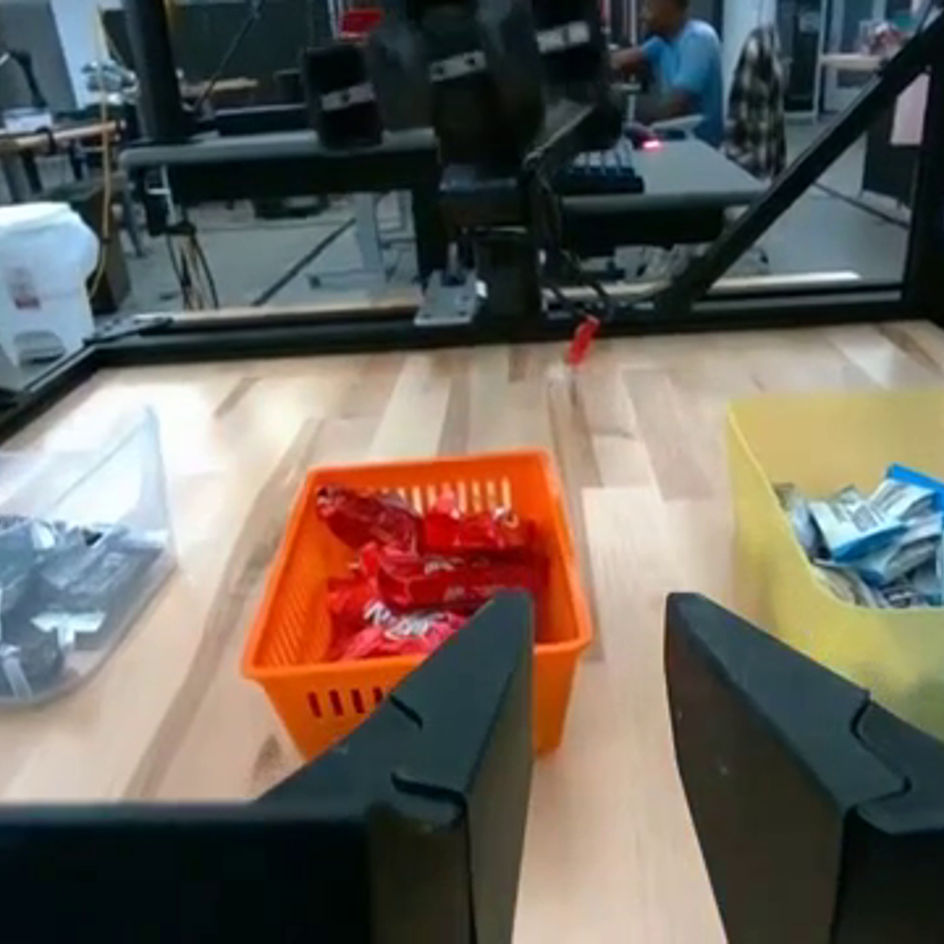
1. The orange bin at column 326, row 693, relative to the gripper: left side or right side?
Left for the orange bin at column 326, row 693.
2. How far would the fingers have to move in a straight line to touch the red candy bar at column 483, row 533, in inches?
My estimate: 8.8 inches.
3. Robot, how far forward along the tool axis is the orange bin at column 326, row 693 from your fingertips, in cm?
About 13.4 centimetres, forward only.
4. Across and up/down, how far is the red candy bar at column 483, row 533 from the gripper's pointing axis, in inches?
Move the gripper 1.0 inches to the left and 3.0 inches down.
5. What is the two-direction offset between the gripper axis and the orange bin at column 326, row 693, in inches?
To center the orange bin at column 326, row 693 on the tool axis, the gripper moves 2.9 inches to the left and 4.0 inches down.
